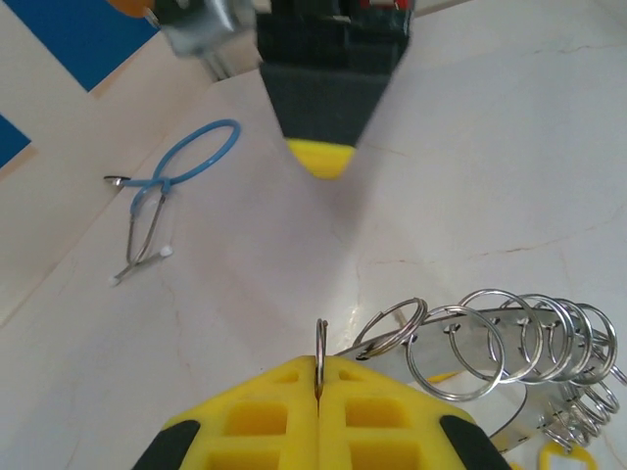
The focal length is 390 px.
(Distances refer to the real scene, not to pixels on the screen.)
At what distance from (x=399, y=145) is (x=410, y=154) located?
2.2 centimetres

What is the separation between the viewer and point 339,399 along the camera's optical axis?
0.071 metres

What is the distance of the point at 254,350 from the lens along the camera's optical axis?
0.291 m

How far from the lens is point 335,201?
36.6cm

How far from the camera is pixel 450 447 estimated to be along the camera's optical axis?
0.057 m

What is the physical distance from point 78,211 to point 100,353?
33.4cm

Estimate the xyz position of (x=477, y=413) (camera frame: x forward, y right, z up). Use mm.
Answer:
(197, 84, -93)

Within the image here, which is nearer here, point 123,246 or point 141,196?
point 123,246

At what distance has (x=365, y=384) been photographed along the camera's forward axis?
0.251 ft

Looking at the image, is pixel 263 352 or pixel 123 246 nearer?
pixel 263 352

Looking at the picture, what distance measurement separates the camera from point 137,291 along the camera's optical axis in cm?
41.2

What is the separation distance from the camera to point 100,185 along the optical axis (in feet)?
2.103

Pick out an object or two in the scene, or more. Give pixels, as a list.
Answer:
- keyring [487,336]

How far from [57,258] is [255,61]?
524 mm

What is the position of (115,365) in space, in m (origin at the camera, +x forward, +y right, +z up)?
(0.348, -0.181, -0.120)

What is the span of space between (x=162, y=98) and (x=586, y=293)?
75.4cm

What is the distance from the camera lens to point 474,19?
0.483 metres

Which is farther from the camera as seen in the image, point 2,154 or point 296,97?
point 2,154
